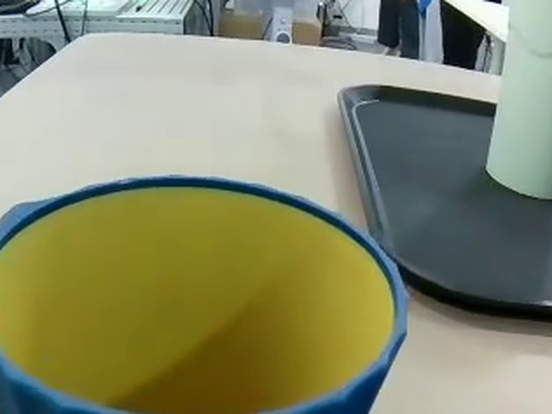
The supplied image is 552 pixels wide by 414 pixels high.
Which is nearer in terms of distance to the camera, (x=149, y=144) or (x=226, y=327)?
(x=226, y=327)

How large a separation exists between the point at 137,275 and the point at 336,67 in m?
0.586

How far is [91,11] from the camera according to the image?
5.190 ft

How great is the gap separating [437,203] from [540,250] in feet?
0.249

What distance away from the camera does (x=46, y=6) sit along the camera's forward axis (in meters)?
1.618

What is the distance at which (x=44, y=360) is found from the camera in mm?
133

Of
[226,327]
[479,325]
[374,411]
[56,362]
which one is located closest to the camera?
[56,362]

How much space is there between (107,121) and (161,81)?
120 mm

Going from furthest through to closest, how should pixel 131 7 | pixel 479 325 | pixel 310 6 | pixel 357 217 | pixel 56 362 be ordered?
1. pixel 310 6
2. pixel 131 7
3. pixel 357 217
4. pixel 479 325
5. pixel 56 362

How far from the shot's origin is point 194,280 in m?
0.154

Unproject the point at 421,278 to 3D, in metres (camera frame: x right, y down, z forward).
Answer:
(0.075, 0.035, 0.318)

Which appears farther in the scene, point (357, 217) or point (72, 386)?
point (357, 217)

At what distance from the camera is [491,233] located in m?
0.388

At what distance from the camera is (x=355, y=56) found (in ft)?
2.475

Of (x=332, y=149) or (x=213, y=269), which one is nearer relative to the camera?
(x=213, y=269)

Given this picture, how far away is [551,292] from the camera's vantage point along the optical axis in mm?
336

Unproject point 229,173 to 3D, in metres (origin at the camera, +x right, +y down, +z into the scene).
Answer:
(-0.031, -0.023, 0.427)

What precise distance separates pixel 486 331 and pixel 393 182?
0.511 feet

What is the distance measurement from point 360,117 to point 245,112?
3.98 inches

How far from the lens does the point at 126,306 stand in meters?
0.151

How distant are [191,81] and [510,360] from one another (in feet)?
1.391

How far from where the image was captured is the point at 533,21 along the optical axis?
39.9 centimetres

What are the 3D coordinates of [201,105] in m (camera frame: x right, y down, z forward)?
(-0.063, -0.089, 0.545)
